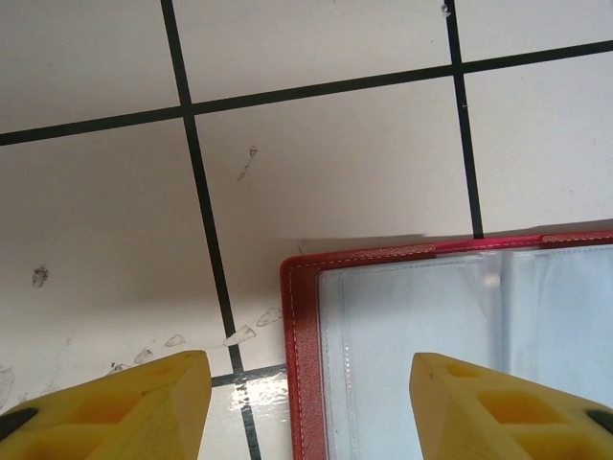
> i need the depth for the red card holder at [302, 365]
I'd say 14 centimetres.
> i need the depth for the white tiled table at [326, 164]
I'd say 14 centimetres.
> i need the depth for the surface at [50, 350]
I'd say 14 centimetres.
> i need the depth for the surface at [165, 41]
I'd say 13 centimetres.
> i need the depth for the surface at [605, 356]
I'd say 15 centimetres.
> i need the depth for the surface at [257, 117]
I'd say 14 centimetres.
